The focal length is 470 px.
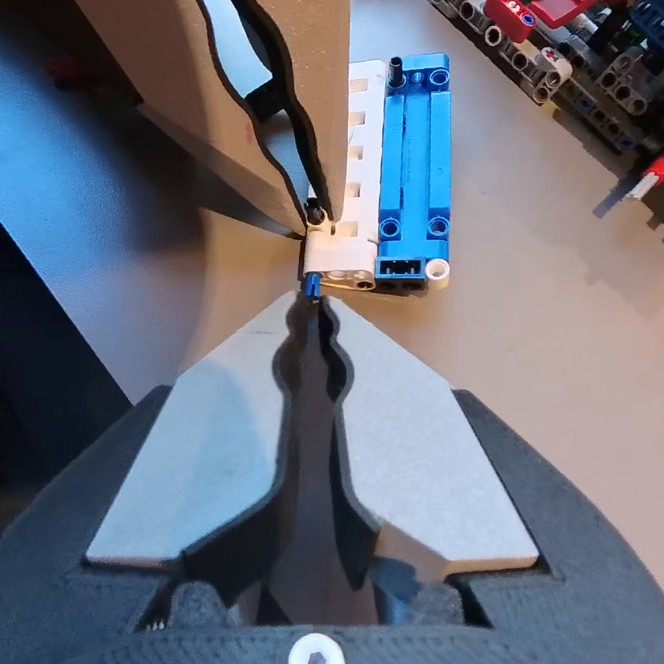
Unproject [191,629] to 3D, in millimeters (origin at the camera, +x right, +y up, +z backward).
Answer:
(-16, -34, -51)

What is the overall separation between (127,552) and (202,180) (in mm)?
134

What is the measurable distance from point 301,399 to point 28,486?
14.0cm

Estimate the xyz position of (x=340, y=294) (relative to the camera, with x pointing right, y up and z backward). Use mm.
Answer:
(2, 13, -164)

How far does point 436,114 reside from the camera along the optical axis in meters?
0.177

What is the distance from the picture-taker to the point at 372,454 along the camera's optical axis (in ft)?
0.264

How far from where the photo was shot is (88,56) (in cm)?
11.0

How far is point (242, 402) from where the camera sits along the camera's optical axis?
0.091 m

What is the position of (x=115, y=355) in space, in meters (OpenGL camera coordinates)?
(-0.067, -0.008, -0.140)

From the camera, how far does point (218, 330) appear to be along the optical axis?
150 mm

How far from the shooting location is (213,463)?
7.7cm

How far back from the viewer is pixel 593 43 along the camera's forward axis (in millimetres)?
212

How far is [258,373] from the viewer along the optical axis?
9.9 centimetres

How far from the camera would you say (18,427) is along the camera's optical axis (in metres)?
0.204
